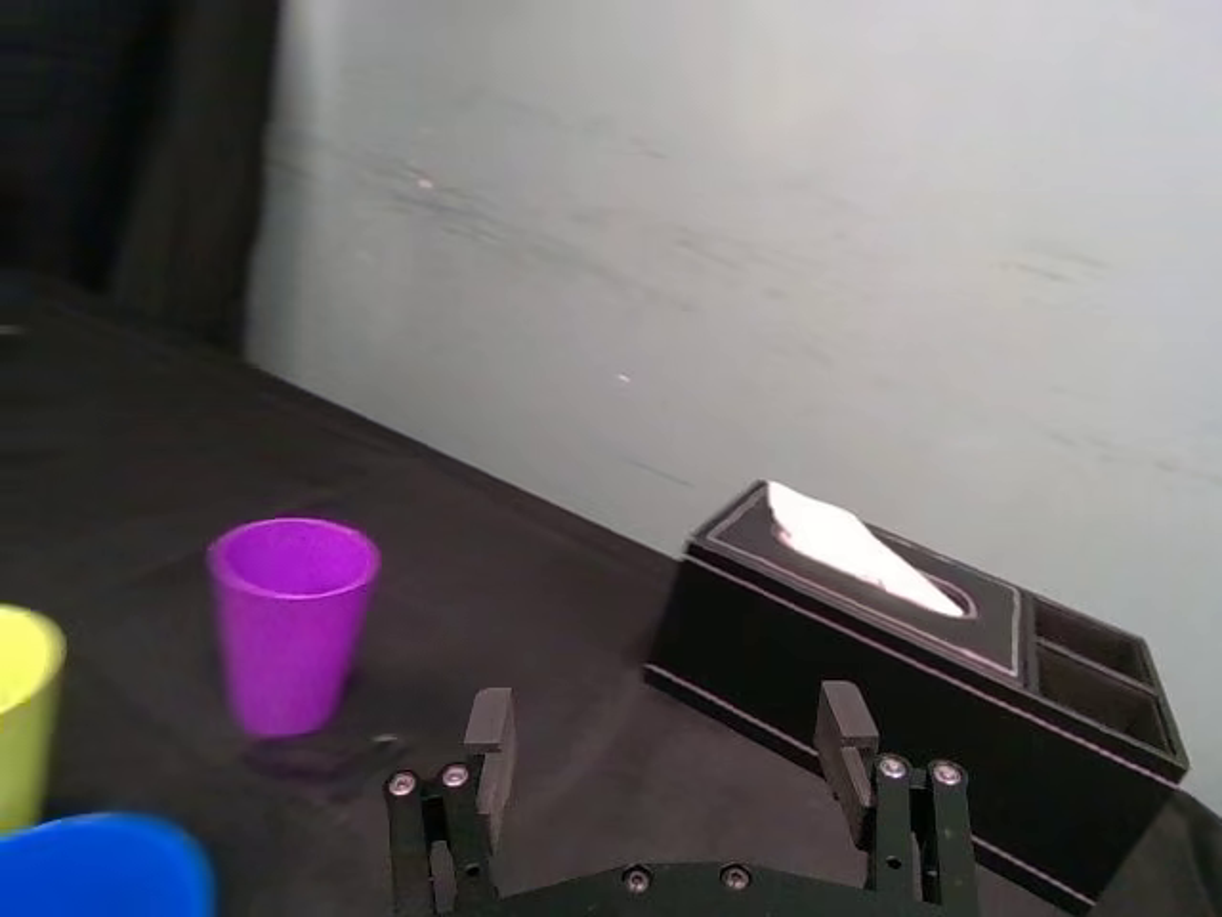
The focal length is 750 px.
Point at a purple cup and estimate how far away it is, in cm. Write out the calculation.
Pixel: (291, 577)
Endpoints: (288, 519), (318, 729)
Apparent span = √((318 - 288)² + (729 - 519)²) = 212 px
Physical span ≈ 9.5 cm
Depth = focal length × physical span / apparent span = 750 × 9.5 / 212 = 33.6 cm
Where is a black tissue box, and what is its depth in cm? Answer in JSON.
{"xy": [1028, 692], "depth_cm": 33.2}
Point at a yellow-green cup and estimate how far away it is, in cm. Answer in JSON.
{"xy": [31, 640], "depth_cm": 24.2}
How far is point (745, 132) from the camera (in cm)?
71.9
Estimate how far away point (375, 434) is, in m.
0.642
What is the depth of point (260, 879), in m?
0.270
